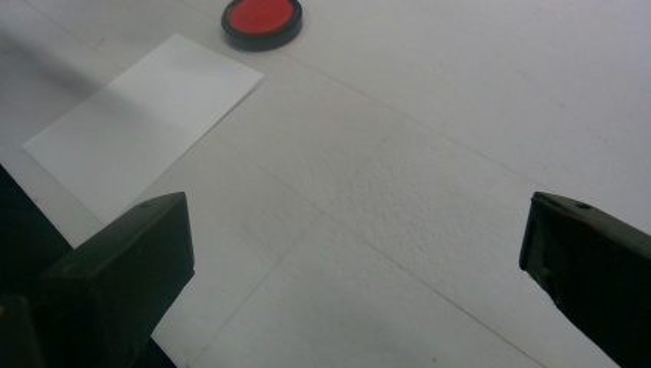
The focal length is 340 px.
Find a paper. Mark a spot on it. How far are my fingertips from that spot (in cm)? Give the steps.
Where the fingertips would meet: pixel (351, 202), depth ≈ 11.2 cm
Paper: pixel (109, 147), depth ≈ 23.3 cm
Ahead = object depth - fingertip depth = 23.3 - 11.2 = 12.1 cm
Right of the fingertips ≈ -16.0 cm
Down from the fingertips ≈ -3.2 cm
Total distance = sqrt(ahead^2 + right^2 + down^2) = sqrt(12.1^2 + (-16.0)^2 + (-3.2)^2) = 20.3 cm
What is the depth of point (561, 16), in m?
0.275
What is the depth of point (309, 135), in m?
0.229
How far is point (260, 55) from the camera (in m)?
0.272
